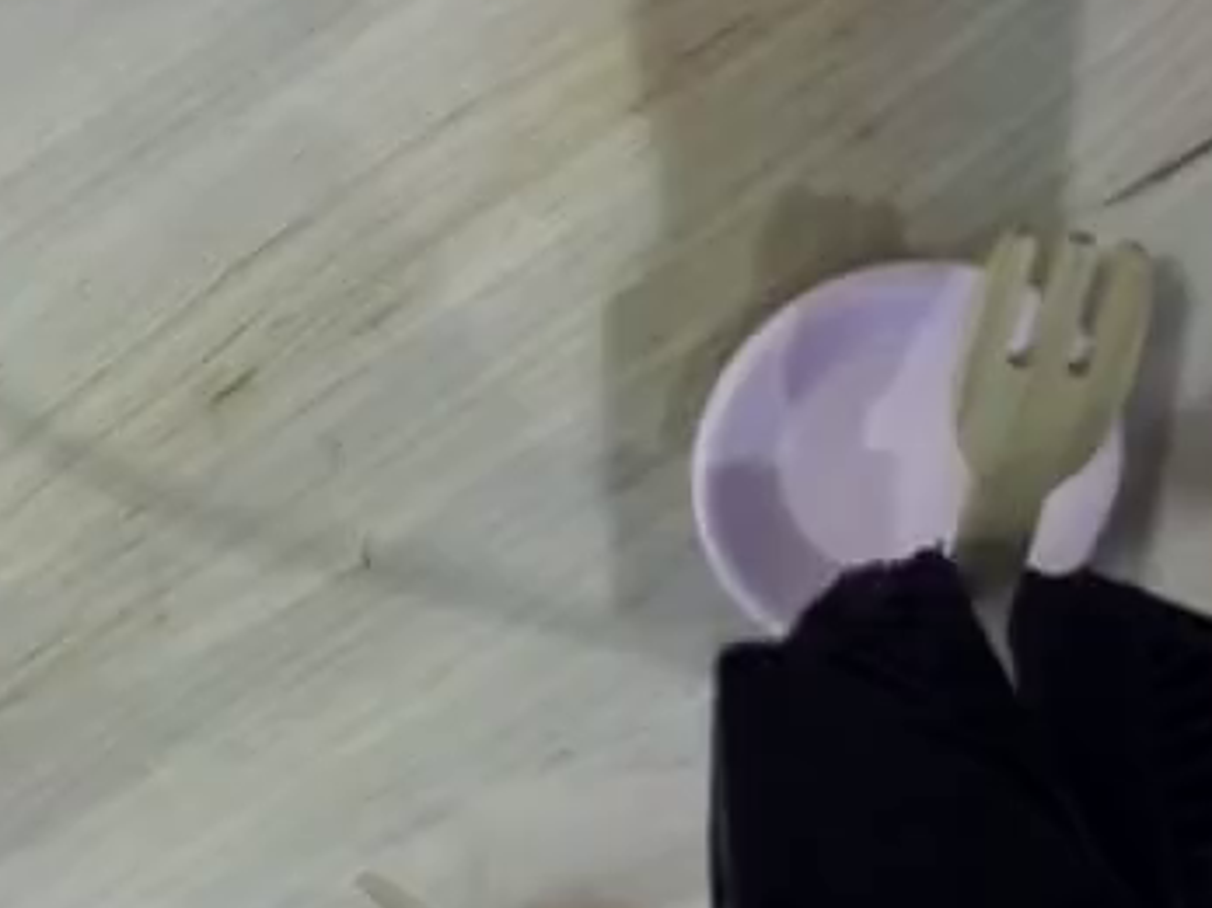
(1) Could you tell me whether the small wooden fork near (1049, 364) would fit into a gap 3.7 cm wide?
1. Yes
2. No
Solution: 1
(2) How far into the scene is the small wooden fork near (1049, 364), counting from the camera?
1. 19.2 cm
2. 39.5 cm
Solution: 1
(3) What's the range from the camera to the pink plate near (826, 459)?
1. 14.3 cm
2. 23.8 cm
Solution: 2
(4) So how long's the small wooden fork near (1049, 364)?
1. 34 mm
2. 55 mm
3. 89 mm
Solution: 2
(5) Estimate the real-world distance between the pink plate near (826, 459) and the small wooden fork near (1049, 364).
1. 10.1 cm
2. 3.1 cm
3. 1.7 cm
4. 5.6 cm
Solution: 4
